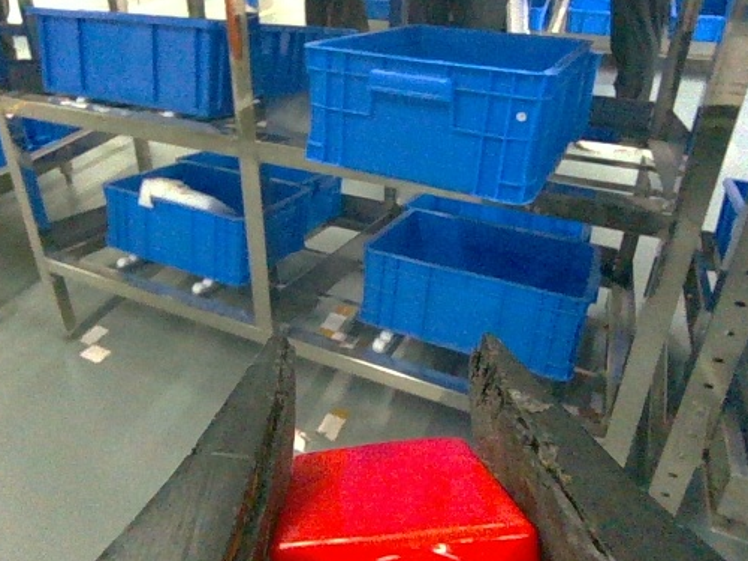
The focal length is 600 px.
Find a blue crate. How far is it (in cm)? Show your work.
Pixel: (449, 279)
Edge pixels: (366, 251), (585, 315)
Apparent size = sqrt((585 - 366)^2 + (315 - 251)^2) = 228 px
Actual size ≈ 41.1 cm
Depth = focal length * actual size / apparent size = 600 * 41.1 / 228 = 108.2 cm
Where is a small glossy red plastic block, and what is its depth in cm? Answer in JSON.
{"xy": [409, 501], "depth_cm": 8.3}
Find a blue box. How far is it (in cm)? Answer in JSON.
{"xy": [455, 109], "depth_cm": 73.1}
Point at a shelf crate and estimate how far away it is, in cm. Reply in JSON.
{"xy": [322, 187], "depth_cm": 171.6}
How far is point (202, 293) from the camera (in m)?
1.37
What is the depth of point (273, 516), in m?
0.08
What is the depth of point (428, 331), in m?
1.19
